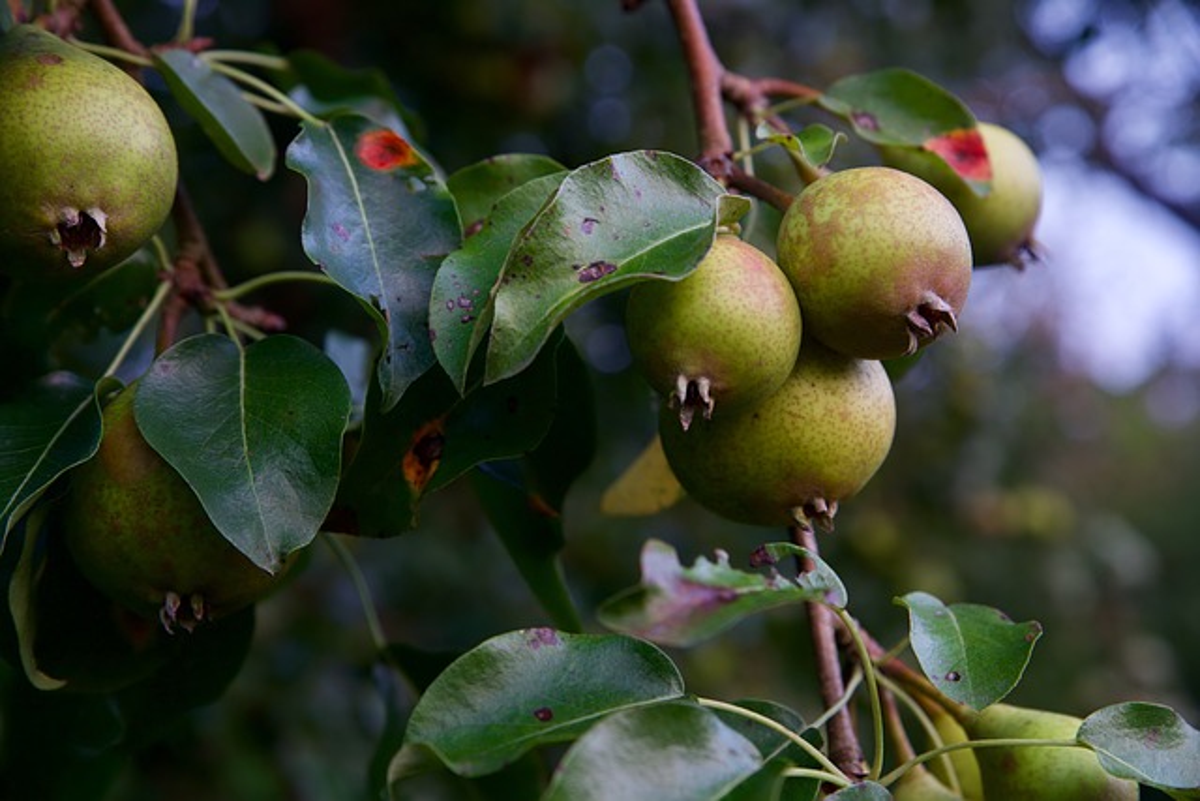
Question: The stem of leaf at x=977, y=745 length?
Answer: 2.0 inches.

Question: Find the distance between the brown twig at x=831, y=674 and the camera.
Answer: 20.3 inches.

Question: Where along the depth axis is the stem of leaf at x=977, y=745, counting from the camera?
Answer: 19.8 inches.

